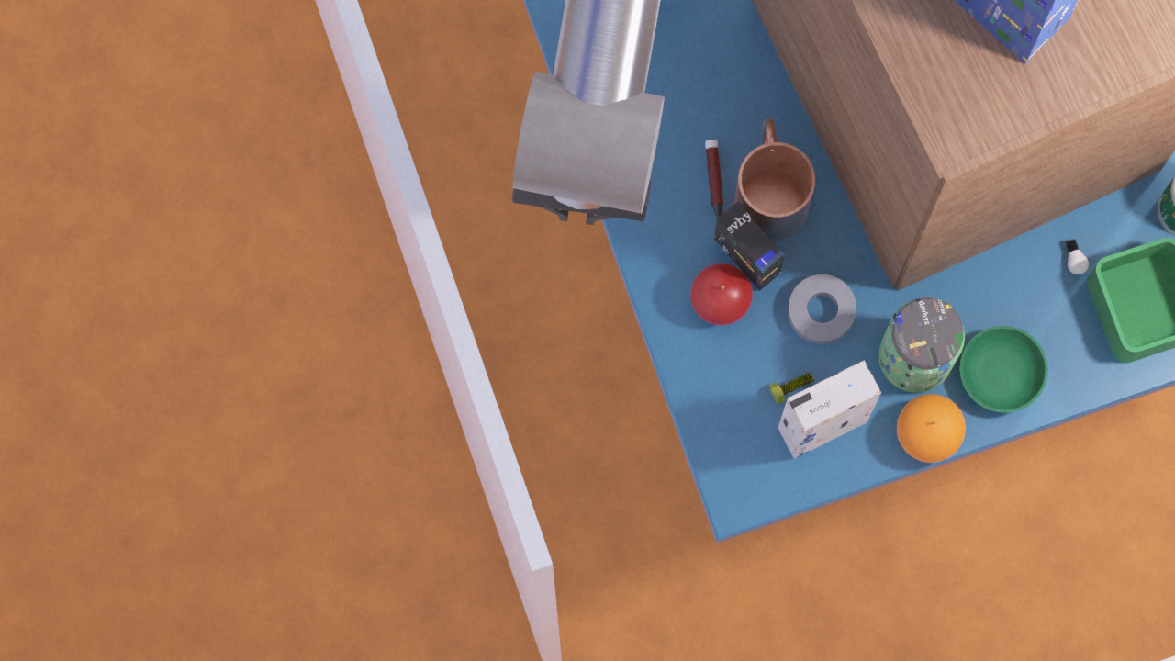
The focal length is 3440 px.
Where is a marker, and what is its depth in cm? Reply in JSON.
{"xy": [714, 175], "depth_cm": 353.8}
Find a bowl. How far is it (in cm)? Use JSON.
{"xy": [1003, 369], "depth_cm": 350.8}
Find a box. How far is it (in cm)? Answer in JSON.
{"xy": [748, 246], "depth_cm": 344.1}
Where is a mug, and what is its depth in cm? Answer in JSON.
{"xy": [776, 185], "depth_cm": 354.5}
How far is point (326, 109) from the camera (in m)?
4.244
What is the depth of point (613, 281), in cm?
420.3
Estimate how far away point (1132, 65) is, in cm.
307.2
